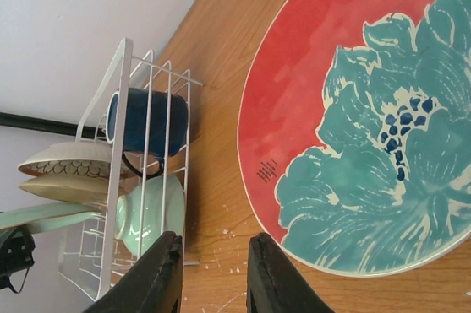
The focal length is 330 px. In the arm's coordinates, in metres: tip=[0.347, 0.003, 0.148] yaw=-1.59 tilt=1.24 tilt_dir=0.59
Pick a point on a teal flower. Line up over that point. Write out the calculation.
Teal flower: pixel (389, 193)
Spot straight below the gripper: (436, 253)
Offset right in the picture ≈ -0.026 m
Offset up in the picture ≈ 0.034 m
Picture right, in the arm's axes = (cos(yaw), sin(yaw)) = (cos(-1.59), sin(-1.59)) = (-0.019, -1.000)
Picture up, in the arm's axes = (-sin(yaw), cos(yaw)) = (1.000, -0.019)
Move = offset right × picture right + offset up × picture up = -0.026 × (-0.019, -1.000) + 0.034 × (1.000, -0.019) = (0.034, 0.025) m
New position = tip + move = (0.347, 0.003) + (0.034, 0.025) = (0.381, 0.028) m
Distance to move = √(0.034² + 0.025²) = 0.042 m
Lined up already (within 0.02 m)? 0.042 ≥ 0.02, so no
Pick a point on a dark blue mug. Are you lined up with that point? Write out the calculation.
Dark blue mug: pixel (138, 96)
Spot straight below the gripper: (436, 253)
Offset right in the picture ≈ -0.274 m
Offset up in the picture ≈ 0.198 m
Picture right, in the arm's axes = (cos(yaw), sin(yaw)) = (cos(-1.59), sin(-1.59)) = (-0.019, -1.000)
Picture up, in the arm's axes = (-sin(yaw), cos(yaw)) = (1.000, -0.019)
Move = offset right × picture right + offset up × picture up = -0.274 × (-0.019, -1.000) + 0.198 × (1.000, -0.019) = (0.203, 0.270) m
New position = tip + move = (0.347, 0.003) + (0.203, 0.270) = (0.550, 0.273) m
Distance to move = √(0.203² + 0.270²) = 0.338 m
Lined up (within 0.02 m)? 0.338 ≥ 0.02, so no
